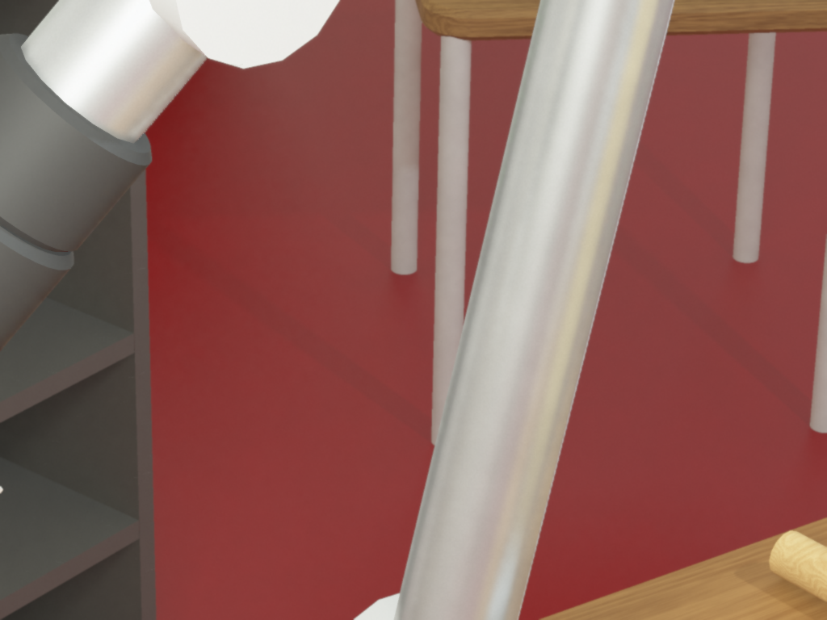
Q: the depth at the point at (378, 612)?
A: 133cm
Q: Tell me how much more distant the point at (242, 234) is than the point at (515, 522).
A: 217cm
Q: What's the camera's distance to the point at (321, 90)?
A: 382cm
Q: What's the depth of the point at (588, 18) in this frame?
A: 120cm
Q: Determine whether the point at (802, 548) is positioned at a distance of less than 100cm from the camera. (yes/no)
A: No
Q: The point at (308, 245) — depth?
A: 343cm
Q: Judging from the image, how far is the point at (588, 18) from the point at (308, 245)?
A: 224cm
